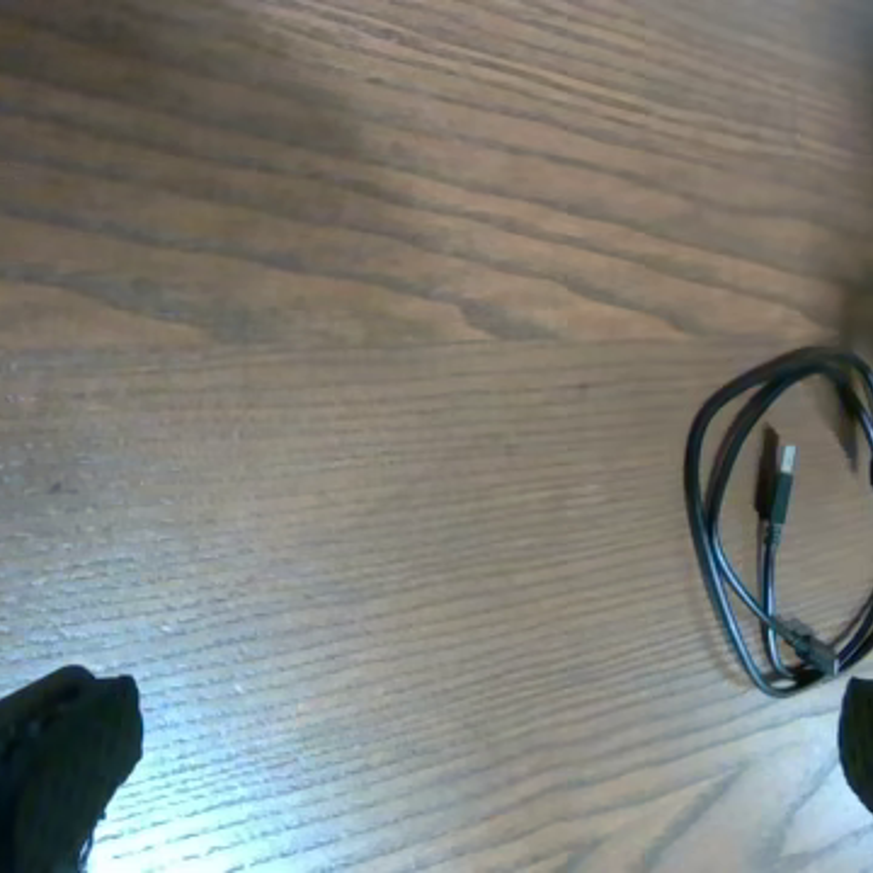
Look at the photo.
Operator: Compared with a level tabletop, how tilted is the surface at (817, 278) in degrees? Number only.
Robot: 0
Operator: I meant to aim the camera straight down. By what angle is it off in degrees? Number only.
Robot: 30
